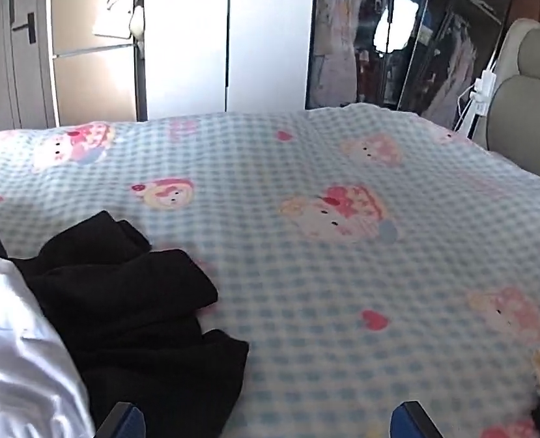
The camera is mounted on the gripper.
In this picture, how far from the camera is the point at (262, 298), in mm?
528

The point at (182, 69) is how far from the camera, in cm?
183.5

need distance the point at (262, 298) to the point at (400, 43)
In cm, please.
185.5

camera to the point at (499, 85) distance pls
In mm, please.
1270

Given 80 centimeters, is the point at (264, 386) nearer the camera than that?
yes

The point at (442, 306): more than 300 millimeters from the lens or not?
yes

